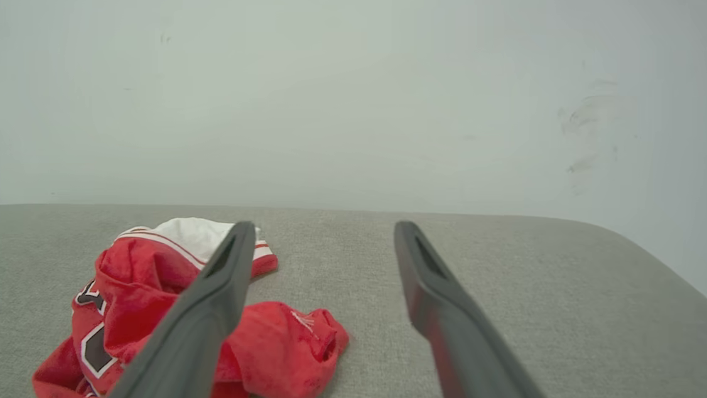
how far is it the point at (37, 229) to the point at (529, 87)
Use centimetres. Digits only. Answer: 78.7
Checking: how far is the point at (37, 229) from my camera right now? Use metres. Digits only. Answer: 0.427
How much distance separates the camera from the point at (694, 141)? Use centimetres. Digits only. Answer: 63.0
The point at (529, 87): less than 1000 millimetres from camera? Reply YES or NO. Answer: YES
